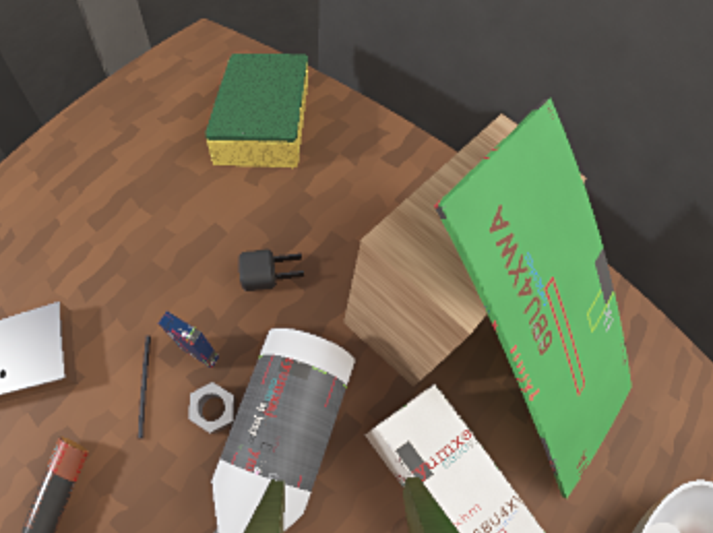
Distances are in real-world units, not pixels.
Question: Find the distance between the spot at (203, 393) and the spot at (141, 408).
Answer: 44 mm

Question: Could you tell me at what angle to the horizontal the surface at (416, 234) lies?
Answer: 0°

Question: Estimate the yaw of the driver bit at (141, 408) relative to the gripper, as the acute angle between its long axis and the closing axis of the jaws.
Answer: 89°

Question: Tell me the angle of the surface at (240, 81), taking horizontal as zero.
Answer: 0°

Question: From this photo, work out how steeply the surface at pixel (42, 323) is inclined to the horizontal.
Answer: 0°

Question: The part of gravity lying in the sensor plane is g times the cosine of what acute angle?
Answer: 62°

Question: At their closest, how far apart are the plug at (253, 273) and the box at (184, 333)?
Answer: 44 mm

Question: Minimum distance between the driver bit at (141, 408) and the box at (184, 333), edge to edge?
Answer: 22 mm

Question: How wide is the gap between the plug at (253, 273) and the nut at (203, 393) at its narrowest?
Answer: 63 mm

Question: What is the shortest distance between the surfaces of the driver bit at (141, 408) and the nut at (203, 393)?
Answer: 32 mm

